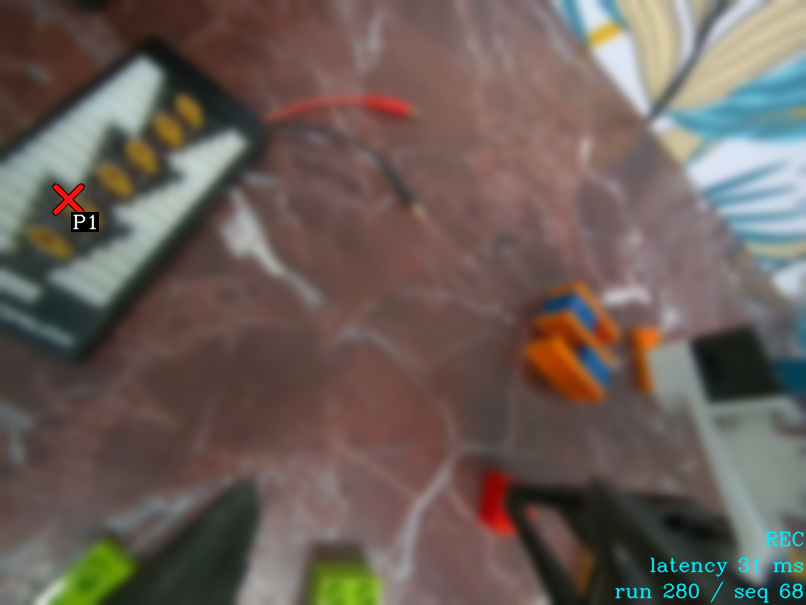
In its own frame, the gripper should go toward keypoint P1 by 14.6 centimetres left and 6.0 centimetres up.
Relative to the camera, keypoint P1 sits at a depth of 14.0 centimetres.
